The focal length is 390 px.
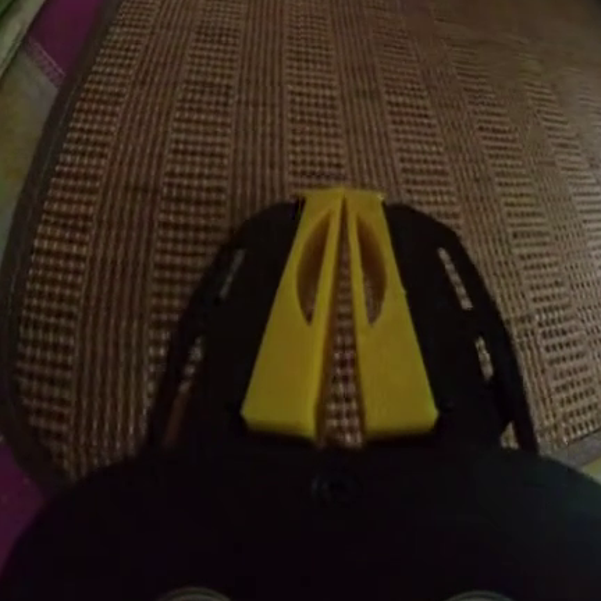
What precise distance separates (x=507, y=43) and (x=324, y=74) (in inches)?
9.20

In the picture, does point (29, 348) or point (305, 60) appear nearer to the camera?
point (29, 348)

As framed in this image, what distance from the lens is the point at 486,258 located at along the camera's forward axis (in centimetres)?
25.2

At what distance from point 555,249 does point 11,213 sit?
39.9 cm

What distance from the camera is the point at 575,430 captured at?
0.228 meters

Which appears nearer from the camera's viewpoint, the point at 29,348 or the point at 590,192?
the point at 29,348

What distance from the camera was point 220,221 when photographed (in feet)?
0.775

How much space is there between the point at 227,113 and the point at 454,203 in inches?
6.98

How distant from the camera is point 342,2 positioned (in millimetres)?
307

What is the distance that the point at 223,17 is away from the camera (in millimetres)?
281

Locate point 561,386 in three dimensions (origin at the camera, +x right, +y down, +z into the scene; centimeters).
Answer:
(17.3, 6.9, 23.5)

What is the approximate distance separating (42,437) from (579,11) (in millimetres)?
767

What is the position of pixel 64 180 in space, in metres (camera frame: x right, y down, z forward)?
(-0.157, -0.068, 0.228)

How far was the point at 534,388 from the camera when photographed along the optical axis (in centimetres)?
23.2

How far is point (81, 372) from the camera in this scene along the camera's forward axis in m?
0.203

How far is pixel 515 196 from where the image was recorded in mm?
270

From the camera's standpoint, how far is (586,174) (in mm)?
287

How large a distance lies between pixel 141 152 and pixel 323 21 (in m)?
0.207

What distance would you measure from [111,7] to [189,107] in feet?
0.515

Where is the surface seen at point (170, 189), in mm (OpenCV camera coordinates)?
(-84, -66, 237)
